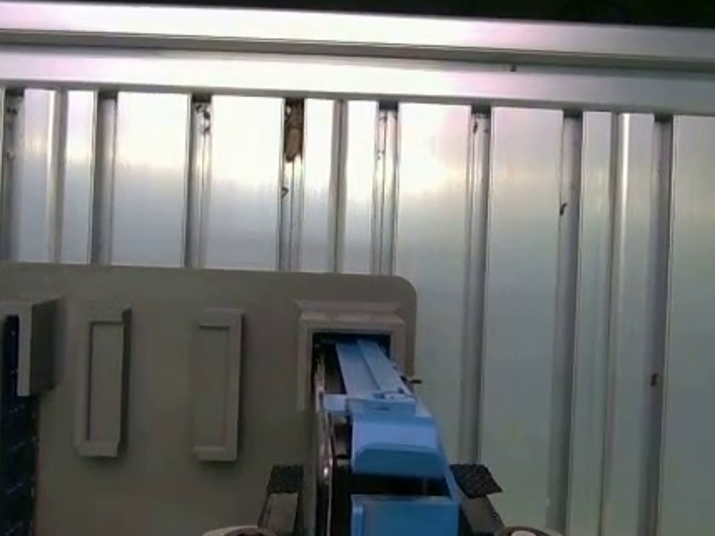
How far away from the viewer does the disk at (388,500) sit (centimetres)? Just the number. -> 12.7
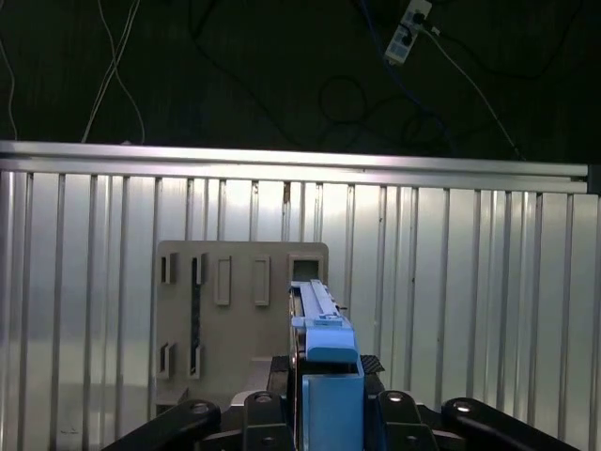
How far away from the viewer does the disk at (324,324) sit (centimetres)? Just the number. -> 15.0
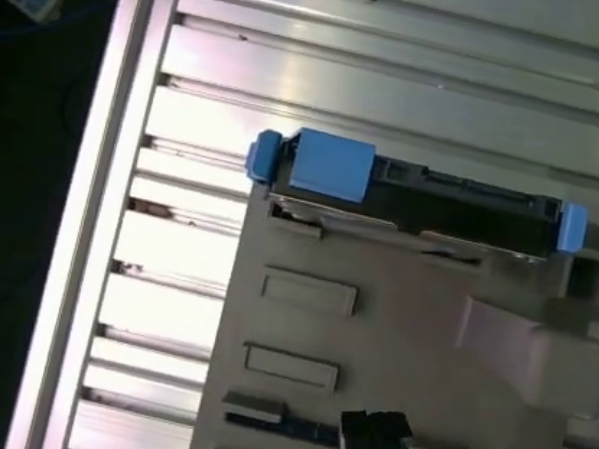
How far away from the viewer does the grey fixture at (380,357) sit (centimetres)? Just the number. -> 34.1
